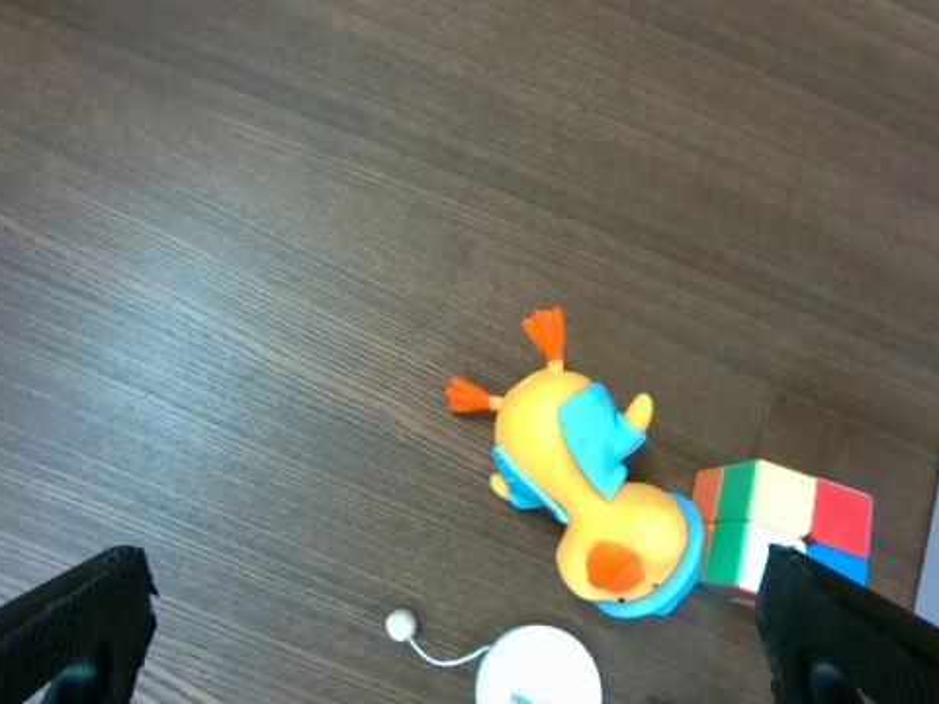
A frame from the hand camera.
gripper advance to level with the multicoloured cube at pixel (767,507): 4.7 inches
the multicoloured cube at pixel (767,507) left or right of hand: Right
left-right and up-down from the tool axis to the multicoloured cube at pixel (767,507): Right 4.6 inches, then down 3.4 inches
